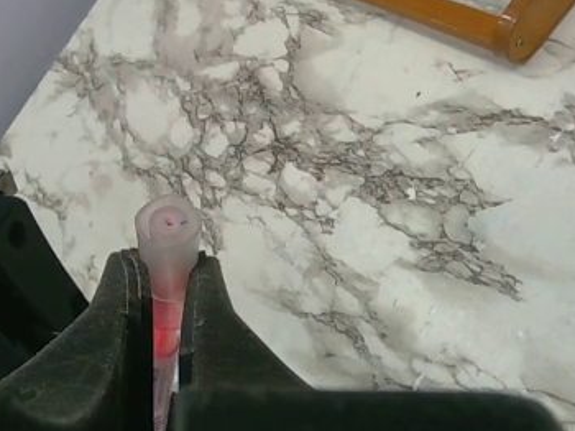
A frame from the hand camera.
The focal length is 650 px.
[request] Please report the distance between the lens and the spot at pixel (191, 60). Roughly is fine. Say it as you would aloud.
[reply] fifty-seven centimetres
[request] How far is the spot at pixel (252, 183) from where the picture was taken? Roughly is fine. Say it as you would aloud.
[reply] forty-eight centimetres
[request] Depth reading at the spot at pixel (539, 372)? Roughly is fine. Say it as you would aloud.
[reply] thirty-five centimetres
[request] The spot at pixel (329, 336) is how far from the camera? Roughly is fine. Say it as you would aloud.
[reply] forty-one centimetres
